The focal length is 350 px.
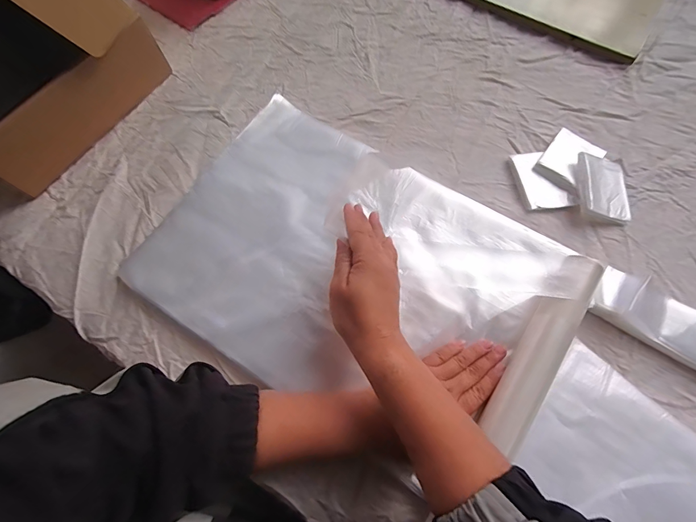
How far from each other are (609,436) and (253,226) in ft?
1.384

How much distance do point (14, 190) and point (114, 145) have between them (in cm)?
13.6

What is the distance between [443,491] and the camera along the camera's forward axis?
0.234m

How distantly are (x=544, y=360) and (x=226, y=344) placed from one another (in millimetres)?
316

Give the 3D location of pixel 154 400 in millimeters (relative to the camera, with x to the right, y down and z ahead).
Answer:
(-140, 101, 255)

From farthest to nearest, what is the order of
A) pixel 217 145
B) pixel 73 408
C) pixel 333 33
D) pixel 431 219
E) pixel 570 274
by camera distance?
1. pixel 333 33
2. pixel 217 145
3. pixel 431 219
4. pixel 570 274
5. pixel 73 408

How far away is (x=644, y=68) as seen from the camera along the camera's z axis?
1.674ft

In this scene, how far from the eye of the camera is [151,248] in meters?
0.414

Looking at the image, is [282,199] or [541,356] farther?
[282,199]

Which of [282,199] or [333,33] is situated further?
[333,33]

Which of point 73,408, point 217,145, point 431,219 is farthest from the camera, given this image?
point 217,145

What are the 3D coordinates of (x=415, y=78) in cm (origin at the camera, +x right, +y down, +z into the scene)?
(9.9, -26.7, 51.6)

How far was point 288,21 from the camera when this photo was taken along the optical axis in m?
0.552

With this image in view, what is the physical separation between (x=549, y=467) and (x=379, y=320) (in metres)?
0.216

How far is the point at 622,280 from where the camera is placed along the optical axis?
37.3 centimetres

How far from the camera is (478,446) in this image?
0.784ft

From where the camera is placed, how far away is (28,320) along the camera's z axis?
0.536 m

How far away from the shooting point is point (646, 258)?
16.21 inches

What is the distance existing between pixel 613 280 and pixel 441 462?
282 mm

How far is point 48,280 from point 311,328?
1.092 feet

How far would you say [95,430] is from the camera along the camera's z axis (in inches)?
8.53

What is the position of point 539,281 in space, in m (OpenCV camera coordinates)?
(0.199, 0.022, 0.367)
